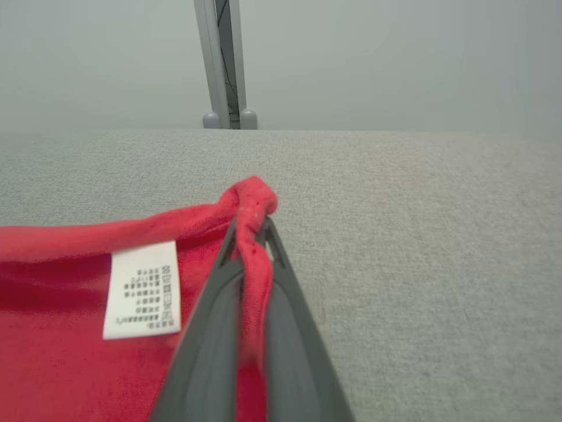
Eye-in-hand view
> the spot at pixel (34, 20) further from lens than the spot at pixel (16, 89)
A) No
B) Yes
A
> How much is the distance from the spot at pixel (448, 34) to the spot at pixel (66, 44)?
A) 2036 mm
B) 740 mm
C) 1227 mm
B
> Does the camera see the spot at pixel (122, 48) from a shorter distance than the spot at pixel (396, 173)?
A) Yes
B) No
B
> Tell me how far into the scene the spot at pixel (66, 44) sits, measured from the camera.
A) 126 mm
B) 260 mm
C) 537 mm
C
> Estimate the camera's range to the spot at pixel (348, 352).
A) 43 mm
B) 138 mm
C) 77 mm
B
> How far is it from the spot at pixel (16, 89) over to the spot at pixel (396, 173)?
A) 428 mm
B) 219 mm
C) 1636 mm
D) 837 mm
D
